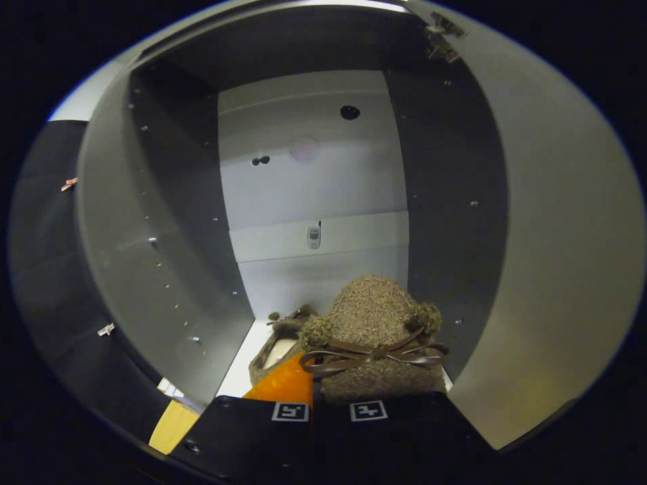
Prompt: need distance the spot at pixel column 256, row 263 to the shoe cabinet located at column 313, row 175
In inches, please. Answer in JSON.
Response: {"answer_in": 8.3}

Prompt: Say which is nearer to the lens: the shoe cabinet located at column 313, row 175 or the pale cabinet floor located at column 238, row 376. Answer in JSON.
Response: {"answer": "pale cabinet floor"}

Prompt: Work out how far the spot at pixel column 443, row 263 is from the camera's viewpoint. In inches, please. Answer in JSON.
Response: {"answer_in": 9.9}

